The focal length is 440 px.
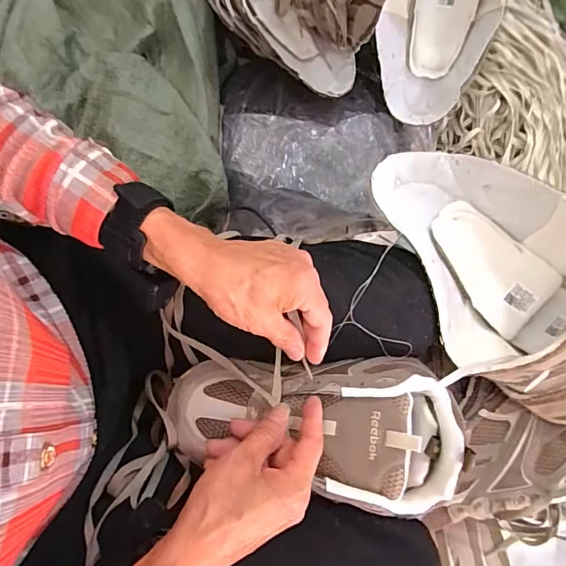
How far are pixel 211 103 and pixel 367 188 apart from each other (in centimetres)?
27.7

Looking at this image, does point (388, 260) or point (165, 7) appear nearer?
point (388, 260)

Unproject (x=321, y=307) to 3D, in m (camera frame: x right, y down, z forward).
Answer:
(0.028, 0.017, 0.312)

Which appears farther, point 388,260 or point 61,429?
point 388,260

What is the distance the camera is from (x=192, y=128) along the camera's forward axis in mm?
626

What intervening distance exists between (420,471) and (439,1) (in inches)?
25.70

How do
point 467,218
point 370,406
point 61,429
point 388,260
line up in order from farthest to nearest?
point 467,218, point 388,260, point 370,406, point 61,429

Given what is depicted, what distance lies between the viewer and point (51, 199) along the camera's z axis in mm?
292

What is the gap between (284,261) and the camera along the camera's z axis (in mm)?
301

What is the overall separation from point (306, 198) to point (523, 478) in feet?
1.488

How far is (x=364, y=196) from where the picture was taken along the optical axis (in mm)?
702

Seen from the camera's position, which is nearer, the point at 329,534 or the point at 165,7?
the point at 329,534

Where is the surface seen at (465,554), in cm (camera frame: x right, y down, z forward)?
(19.7, 29.3, 47.0)

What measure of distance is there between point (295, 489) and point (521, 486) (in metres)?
0.243

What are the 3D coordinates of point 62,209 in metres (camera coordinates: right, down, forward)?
(-0.149, -0.049, 0.295)

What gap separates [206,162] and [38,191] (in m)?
0.355

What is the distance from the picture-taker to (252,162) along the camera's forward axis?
0.673 metres

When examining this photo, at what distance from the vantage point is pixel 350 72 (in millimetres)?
668

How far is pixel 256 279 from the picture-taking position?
0.954ft

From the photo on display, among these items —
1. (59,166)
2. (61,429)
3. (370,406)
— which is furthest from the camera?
(370,406)

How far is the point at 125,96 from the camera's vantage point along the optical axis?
0.617m

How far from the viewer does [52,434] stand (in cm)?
24.4

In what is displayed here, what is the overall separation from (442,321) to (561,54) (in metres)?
0.627
